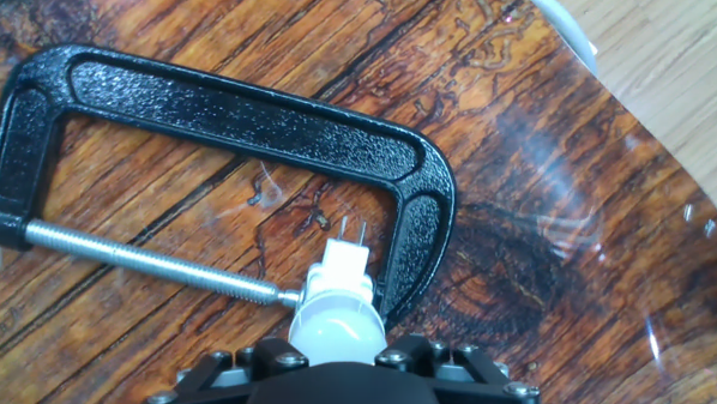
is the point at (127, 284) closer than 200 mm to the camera No.
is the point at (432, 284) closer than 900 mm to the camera Yes.
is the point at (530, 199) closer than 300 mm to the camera No.
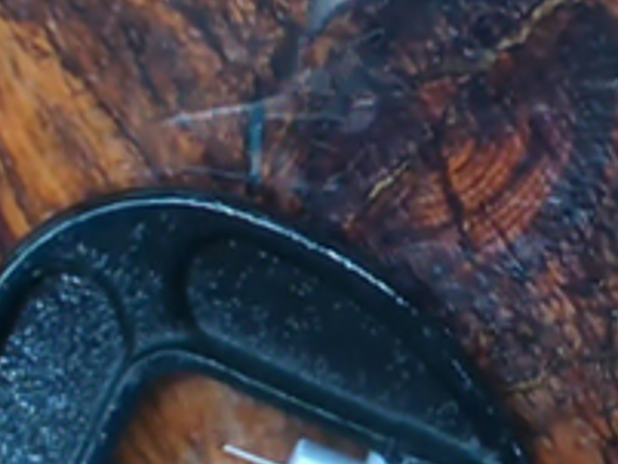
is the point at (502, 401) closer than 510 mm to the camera Yes.
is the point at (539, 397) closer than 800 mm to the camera Yes.
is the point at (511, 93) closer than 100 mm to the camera No.
